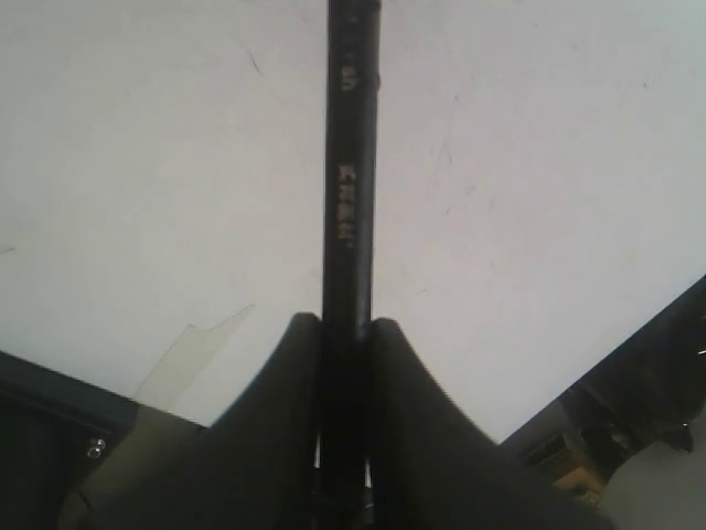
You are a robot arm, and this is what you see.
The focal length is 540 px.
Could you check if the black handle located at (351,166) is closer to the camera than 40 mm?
nope
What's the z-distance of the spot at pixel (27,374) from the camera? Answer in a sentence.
The distance from the camera to the spot at pixel (27,374) is 258 mm.
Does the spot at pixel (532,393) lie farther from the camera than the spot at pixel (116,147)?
yep
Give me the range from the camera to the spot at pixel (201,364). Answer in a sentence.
By my estimate, the spot at pixel (201,364) is 278 mm from the camera.
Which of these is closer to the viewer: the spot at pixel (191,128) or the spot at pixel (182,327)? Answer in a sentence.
Of the spot at pixel (191,128) and the spot at pixel (182,327), the shallower in depth is the spot at pixel (191,128).
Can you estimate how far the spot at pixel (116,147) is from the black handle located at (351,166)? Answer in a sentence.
Going straight from the black handle located at (351,166) to the spot at pixel (116,147) covers 148 mm.
